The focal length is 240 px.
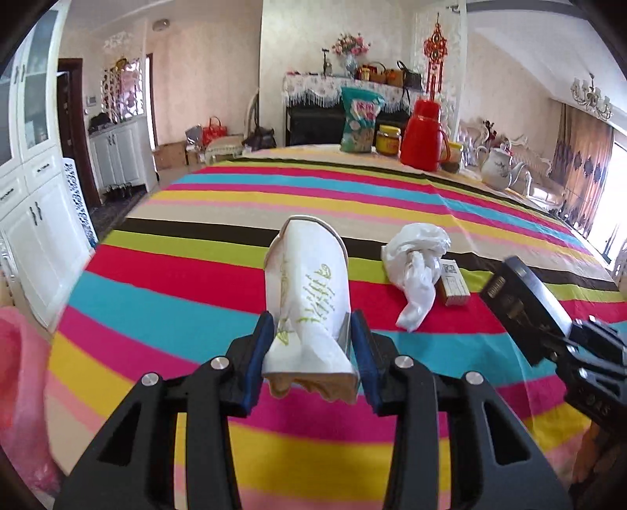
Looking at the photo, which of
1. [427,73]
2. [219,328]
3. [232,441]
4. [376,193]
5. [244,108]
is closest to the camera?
[232,441]

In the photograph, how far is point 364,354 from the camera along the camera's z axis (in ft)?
0.283

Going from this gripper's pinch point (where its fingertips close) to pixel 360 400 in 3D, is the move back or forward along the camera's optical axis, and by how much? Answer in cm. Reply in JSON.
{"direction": "forward", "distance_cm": 2.4}

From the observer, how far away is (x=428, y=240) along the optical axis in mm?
230

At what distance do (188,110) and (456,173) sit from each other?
3963 millimetres

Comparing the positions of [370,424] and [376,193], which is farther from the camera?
[376,193]

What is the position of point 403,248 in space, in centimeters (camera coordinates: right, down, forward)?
(9.3, -1.0, 23.3)

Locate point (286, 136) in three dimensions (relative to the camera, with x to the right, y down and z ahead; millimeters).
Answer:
(-258, -1195, 2167)

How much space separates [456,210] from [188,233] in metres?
0.510

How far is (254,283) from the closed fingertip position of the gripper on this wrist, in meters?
0.137

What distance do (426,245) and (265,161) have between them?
53.8 centimetres

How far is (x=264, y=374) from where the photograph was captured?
8.2 centimetres

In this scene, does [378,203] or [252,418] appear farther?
[378,203]

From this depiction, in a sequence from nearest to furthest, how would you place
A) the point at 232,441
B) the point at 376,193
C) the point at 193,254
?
the point at 232,441
the point at 193,254
the point at 376,193

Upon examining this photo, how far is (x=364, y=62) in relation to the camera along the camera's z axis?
1960 millimetres

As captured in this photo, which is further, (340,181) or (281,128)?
(281,128)

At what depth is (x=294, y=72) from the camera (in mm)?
1906

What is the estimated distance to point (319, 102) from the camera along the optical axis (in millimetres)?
1986

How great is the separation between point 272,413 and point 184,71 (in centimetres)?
436.4

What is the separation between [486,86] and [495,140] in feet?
2.913

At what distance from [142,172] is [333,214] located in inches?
120.22

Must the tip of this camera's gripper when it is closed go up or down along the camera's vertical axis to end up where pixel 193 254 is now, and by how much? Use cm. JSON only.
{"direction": "up", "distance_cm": 4.0}

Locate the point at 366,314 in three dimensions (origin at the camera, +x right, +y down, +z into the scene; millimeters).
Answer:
(52, 54, 224)

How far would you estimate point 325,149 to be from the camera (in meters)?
0.781

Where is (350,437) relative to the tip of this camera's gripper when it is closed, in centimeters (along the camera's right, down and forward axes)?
(2.7, 8.9, 0.1)

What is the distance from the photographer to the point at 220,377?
2.59 inches

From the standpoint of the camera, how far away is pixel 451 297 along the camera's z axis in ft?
0.753
